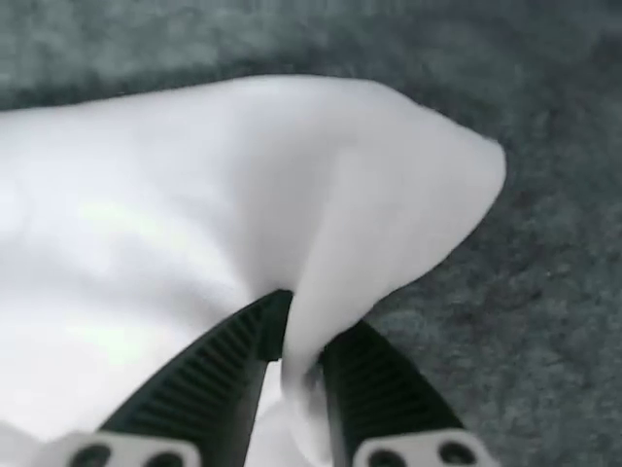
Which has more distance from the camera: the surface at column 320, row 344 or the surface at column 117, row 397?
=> The surface at column 117, row 397
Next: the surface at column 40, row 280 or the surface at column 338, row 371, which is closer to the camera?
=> The surface at column 338, row 371
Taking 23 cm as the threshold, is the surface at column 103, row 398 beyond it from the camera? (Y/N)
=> N
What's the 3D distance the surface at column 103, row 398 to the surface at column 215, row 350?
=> About 7.7 cm
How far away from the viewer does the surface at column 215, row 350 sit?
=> About 10.2 cm
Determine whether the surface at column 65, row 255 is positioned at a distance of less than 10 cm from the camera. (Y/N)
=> N
